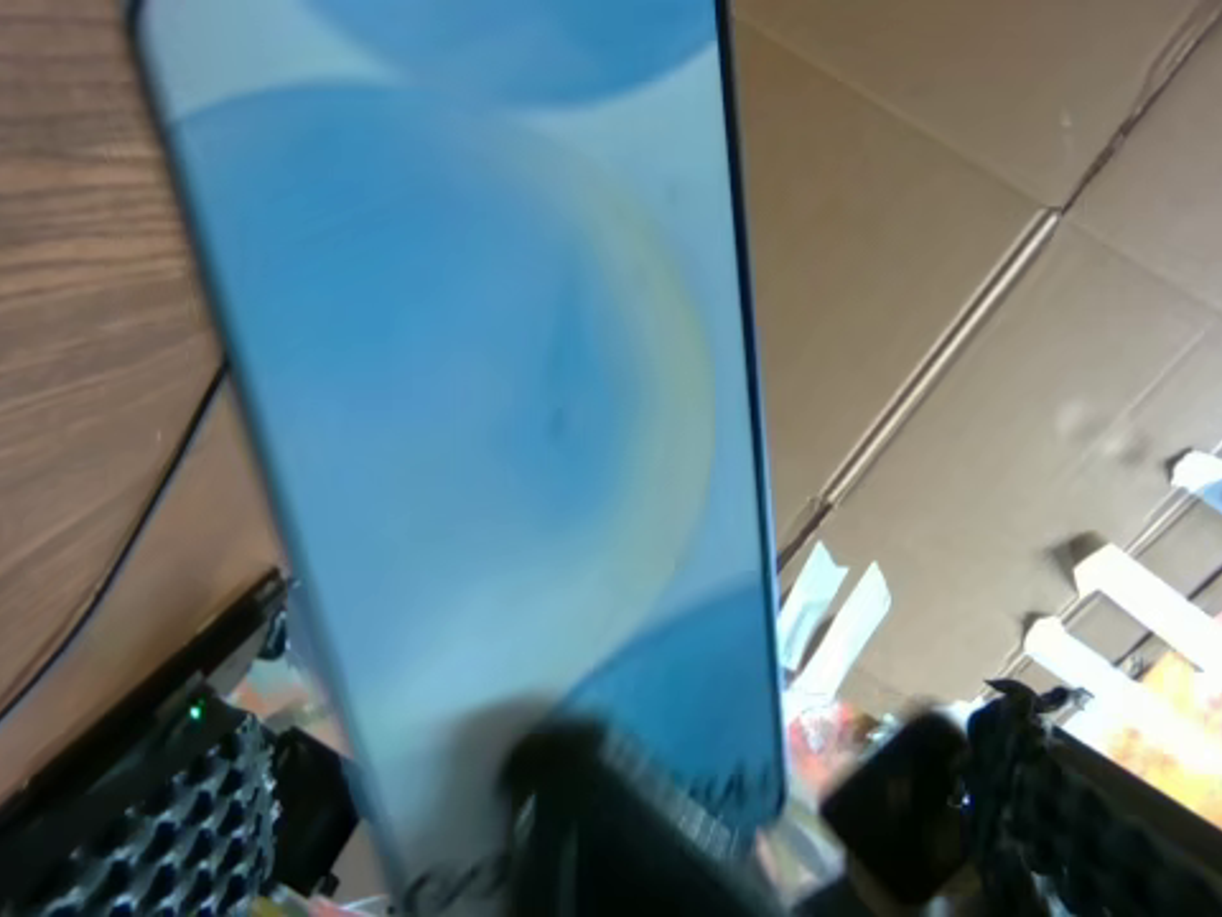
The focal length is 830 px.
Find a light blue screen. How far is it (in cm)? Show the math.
Location: (520, 383)
Edges: (258, 449), (756, 391)
Size in the image = sqrt((756 - 258)**2 + (449 - 391)**2) = 501 px
True size ~ 7.8 cm
Distance from the camera = focal length * true size / size in the image = 830 * 7.8 / 501 = 12.9 cm
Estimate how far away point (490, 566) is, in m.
0.132
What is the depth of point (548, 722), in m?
0.143
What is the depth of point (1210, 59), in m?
0.733
